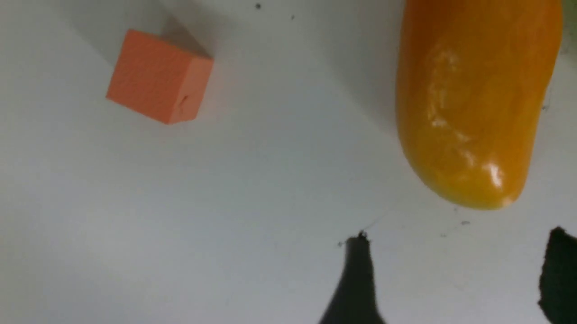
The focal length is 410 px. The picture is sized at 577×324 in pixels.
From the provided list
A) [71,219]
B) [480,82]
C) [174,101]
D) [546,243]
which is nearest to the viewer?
[480,82]

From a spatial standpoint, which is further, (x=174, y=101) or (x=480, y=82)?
(x=174, y=101)

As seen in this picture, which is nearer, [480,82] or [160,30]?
[480,82]

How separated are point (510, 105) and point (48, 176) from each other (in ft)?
0.853

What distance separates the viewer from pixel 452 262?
0.235 metres

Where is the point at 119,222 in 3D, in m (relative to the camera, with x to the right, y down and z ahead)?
(-0.111, 0.033, 0.256)

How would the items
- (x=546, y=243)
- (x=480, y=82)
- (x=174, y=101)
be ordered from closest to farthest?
(x=480, y=82)
(x=174, y=101)
(x=546, y=243)

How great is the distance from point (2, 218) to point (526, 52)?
31.2 centimetres

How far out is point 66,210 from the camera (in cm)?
25.9

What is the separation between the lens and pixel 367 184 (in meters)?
0.232

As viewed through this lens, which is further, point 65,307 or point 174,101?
point 65,307

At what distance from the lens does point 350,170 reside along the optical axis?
23.1 centimetres

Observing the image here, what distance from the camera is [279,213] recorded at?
0.241 metres

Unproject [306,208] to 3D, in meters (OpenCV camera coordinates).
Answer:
(0.006, 0.023, 0.239)

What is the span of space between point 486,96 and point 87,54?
21.6 cm

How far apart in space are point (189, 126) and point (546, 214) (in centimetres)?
20.6

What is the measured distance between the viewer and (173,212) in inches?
9.83

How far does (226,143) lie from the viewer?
23.8cm

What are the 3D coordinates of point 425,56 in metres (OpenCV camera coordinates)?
(0.054, -0.048, 0.173)

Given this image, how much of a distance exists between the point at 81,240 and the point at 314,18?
0.198 meters

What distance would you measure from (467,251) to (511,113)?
0.096 m

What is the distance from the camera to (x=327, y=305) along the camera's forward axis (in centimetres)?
24.7

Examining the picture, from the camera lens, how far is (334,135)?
0.751 feet
